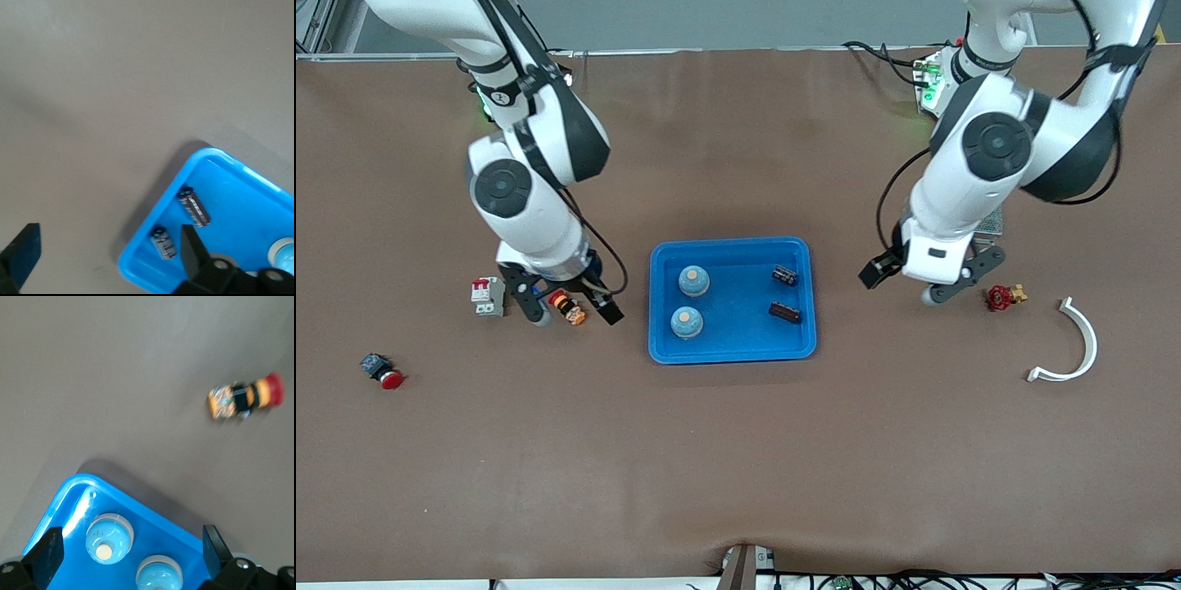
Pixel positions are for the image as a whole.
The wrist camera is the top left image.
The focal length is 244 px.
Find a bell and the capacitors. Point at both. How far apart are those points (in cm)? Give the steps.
Bell: pixel (293, 256), depth ≈ 39.0 cm
Capacitors: pixel (164, 241), depth ≈ 38.8 cm
Offset in the image plane ≈ 21.1 cm
Depth offset = 39.0 - 38.8 = 0.2 cm
Total distance = sqrt(offset in the image plane^2 + depth offset^2) = sqrt(21.1^2 + 0.2^2) = 21.1 cm
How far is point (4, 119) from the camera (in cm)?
37.9
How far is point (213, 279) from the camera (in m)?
0.095
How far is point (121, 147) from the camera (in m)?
0.390
